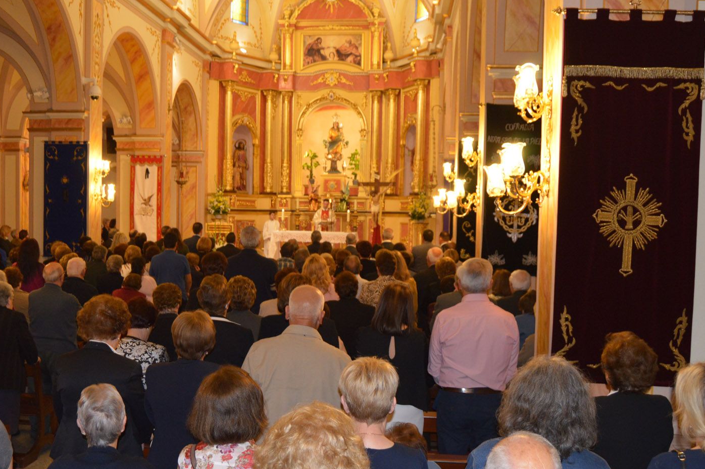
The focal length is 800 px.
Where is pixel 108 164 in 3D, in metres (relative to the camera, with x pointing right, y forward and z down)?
(-4.88, 15.69, -1.40)

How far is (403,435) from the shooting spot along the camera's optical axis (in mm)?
3592

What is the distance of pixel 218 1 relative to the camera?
79.8 ft

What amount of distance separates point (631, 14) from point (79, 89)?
38.6 ft

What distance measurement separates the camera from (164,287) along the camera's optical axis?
19.1 feet

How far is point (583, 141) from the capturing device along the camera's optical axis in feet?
18.2

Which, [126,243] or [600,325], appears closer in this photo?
[600,325]

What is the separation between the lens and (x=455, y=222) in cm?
1255

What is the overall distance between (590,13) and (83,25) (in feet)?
39.0

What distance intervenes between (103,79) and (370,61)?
10.9 metres

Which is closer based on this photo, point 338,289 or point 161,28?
point 338,289

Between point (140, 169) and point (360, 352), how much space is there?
15523mm

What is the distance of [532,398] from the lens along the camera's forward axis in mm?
3007

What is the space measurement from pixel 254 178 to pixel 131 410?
24.0 metres

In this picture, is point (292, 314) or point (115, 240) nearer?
point (292, 314)

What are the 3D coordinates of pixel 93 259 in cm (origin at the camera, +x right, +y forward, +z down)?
(-310, 936, 30)

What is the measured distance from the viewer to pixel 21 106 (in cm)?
2082

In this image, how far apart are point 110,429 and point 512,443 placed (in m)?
1.52

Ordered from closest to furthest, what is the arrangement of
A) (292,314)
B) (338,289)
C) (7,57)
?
(292,314), (338,289), (7,57)

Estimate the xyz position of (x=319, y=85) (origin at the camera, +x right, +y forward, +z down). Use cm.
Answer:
(-118, 2857, -526)

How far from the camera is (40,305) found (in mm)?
6356

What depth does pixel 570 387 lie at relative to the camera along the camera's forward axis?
9.88 ft

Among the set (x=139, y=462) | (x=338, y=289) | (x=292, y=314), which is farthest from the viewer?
(x=338, y=289)
